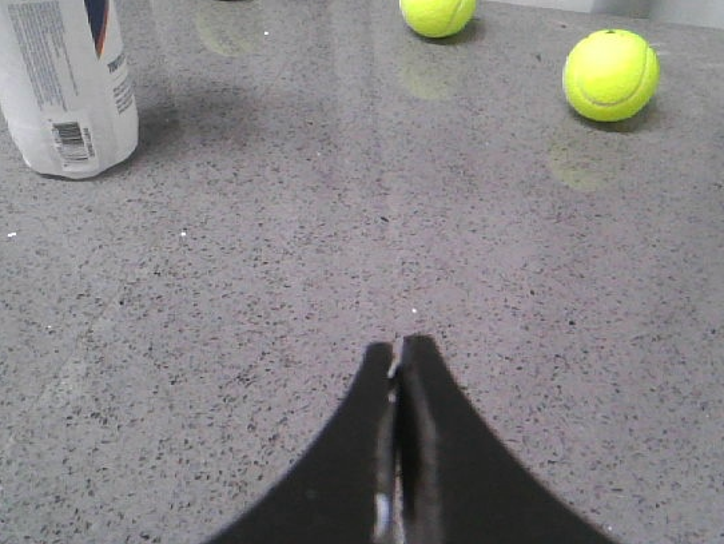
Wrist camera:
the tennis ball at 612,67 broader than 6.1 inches No.
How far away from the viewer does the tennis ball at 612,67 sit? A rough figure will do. Approx. 18 inches.
